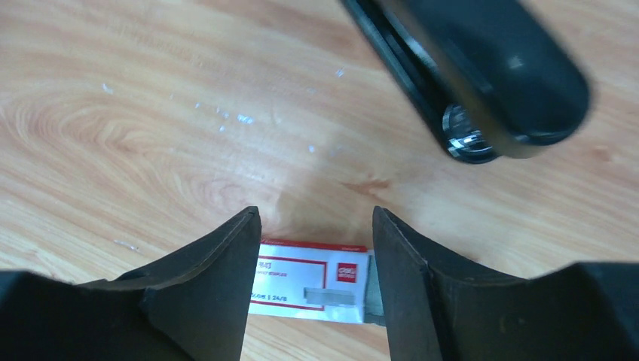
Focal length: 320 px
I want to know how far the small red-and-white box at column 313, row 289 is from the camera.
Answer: The range from the camera to the small red-and-white box at column 313, row 289 is 166 millimeters.
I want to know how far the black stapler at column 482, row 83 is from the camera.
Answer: The range from the camera to the black stapler at column 482, row 83 is 94 millimeters.
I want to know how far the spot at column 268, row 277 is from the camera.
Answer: The range from the camera to the spot at column 268, row 277 is 168 millimeters.
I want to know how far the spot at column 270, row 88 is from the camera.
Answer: The range from the camera to the spot at column 270, row 88 is 167 millimeters.
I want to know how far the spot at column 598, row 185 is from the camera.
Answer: The range from the camera to the spot at column 598, row 185 is 156 millimeters.
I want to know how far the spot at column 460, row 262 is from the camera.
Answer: The range from the camera to the spot at column 460, row 262 is 83 millimeters.
